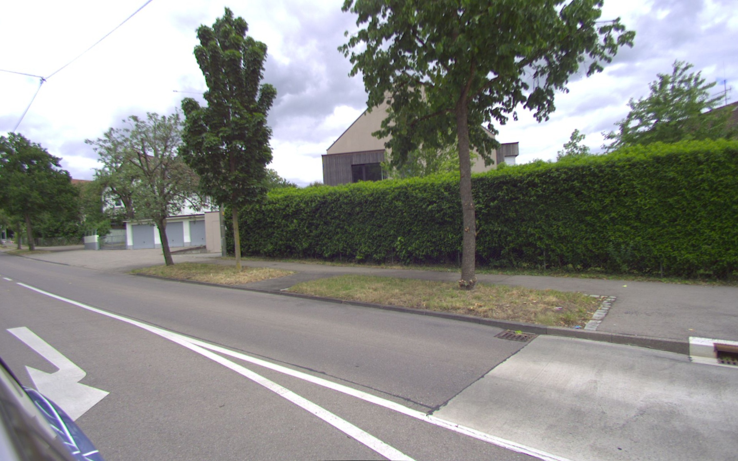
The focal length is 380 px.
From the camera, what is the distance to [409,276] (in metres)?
11.0

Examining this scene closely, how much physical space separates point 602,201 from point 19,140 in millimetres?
45291

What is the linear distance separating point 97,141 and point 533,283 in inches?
585

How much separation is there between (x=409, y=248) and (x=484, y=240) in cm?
261

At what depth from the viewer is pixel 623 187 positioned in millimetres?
9066

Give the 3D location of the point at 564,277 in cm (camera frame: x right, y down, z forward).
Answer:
(504, 117, 961)

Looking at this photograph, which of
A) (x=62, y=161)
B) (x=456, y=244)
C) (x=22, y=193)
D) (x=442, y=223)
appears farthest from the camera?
(x=62, y=161)

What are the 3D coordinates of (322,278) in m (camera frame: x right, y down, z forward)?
(-1.18, 1.41, 11.21)

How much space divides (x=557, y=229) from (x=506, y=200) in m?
1.50

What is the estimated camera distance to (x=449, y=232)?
12.0 metres

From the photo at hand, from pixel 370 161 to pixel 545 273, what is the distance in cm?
1767

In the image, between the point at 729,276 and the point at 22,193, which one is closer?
the point at 729,276

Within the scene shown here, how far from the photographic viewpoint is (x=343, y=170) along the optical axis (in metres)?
26.6

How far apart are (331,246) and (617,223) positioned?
9500mm

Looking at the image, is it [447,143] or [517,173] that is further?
[517,173]

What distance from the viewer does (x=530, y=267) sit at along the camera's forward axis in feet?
35.2

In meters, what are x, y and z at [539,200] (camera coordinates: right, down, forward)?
(4.72, -0.75, 10.27)

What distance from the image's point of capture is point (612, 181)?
9.17 metres

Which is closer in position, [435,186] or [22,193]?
[435,186]

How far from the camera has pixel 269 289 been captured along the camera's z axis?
1005 cm

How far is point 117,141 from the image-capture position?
43.0ft

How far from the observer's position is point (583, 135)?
15.2 metres

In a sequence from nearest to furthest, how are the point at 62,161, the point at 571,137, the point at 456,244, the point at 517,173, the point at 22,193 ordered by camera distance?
the point at 517,173 → the point at 456,244 → the point at 571,137 → the point at 22,193 → the point at 62,161
